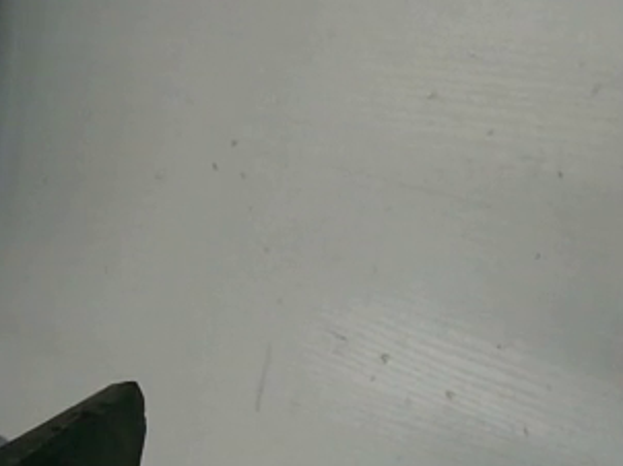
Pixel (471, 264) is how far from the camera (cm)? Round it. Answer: 30
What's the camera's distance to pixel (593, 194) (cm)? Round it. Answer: 27
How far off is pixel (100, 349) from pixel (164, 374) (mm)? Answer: 46
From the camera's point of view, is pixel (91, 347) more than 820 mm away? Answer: nope
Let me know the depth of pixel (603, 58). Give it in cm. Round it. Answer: 27
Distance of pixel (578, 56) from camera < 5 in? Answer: nope
